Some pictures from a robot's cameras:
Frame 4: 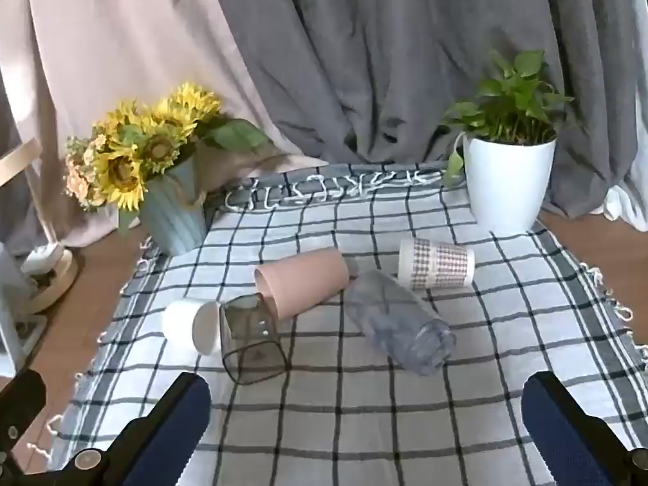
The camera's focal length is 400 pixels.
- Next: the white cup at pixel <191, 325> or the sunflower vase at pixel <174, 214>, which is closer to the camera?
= white cup
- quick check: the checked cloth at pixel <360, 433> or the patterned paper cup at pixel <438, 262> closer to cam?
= checked cloth
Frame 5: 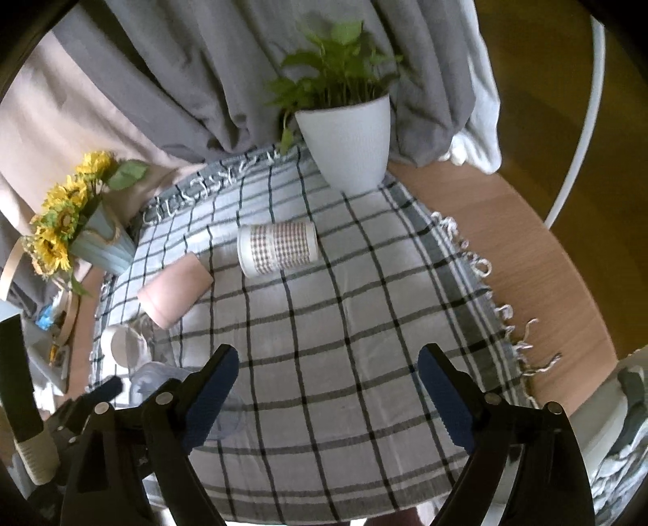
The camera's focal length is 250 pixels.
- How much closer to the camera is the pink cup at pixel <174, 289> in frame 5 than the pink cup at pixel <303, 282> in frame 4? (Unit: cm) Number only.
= 17.7
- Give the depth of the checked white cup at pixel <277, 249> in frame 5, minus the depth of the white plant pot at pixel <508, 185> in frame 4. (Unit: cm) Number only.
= -24.0
